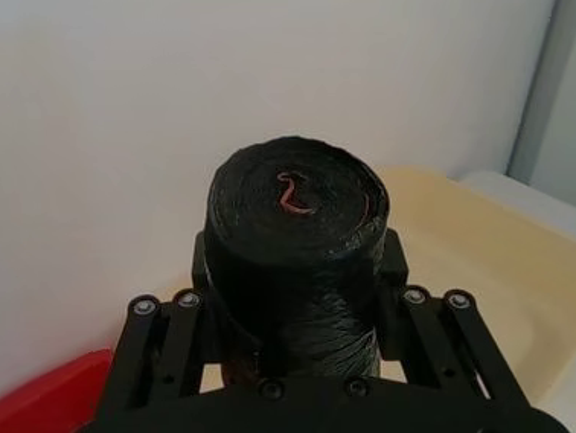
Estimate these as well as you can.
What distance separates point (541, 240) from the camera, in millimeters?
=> Approx. 584 millimeters
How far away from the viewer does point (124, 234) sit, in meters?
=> Approx. 0.405 meters
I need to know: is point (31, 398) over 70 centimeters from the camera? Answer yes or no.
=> No
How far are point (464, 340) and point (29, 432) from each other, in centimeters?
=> Approx. 34.1 centimeters
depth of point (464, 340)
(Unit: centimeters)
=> Approx. 14.7 centimeters
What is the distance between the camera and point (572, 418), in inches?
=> Approx. 20.4 inches
